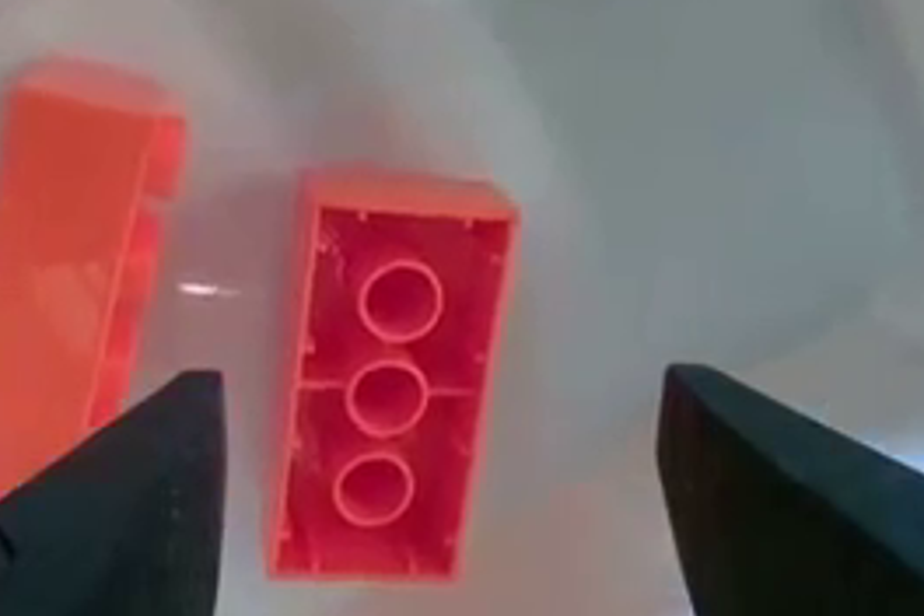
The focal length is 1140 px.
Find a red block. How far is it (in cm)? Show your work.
Position in the image: (407, 232)
Endpoints: (373, 578), (412, 177)
Apparent size = √((412 − 373)² + (578 − 177)²) = 403 px
Real size ≈ 6.6 cm
Distance from the camera = focal length × real size ÷ apparent size = 1140 × 6.6 ÷ 403 = 18.7 cm
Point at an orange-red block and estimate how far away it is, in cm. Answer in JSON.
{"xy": [96, 127], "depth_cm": 15.6}
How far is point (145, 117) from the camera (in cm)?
15.8
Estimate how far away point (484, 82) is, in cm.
19.0
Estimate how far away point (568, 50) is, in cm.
19.1
